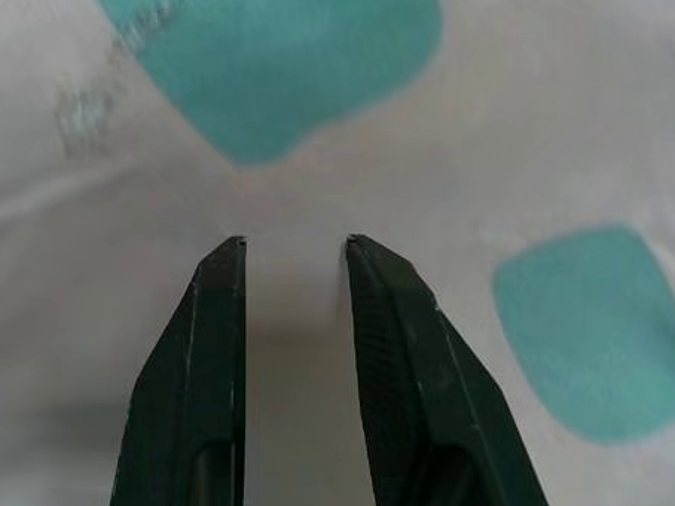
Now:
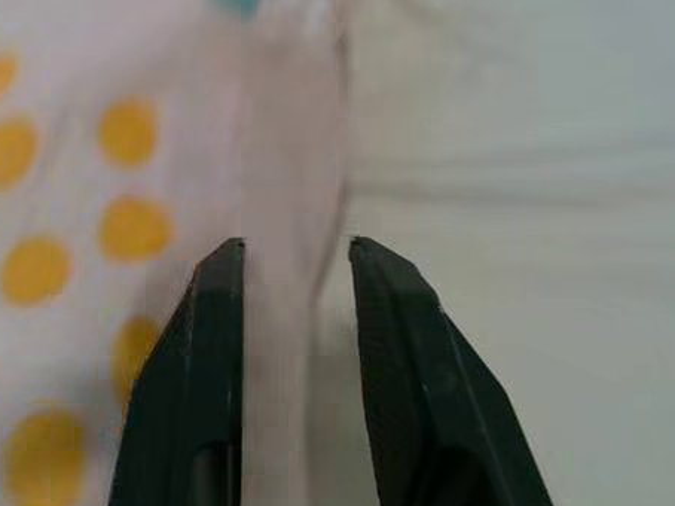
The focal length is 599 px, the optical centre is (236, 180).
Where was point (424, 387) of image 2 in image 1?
on the gripper
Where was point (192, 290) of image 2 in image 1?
on the gripper
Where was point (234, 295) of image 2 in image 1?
on the gripper
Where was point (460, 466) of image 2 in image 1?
on the gripper
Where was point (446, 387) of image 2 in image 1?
on the gripper
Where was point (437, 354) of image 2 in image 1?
on the gripper
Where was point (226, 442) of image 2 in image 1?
on the gripper
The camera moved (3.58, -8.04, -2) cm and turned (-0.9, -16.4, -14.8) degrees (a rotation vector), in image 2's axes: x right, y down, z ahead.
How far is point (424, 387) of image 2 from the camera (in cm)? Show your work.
Match in image 1: it moves with the camera, so can't triangulate
Depth by eye: about 7.2 cm
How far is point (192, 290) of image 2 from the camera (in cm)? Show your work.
Match in image 1: it moves with the camera, so can't triangulate
Depth by eye: about 8.9 cm
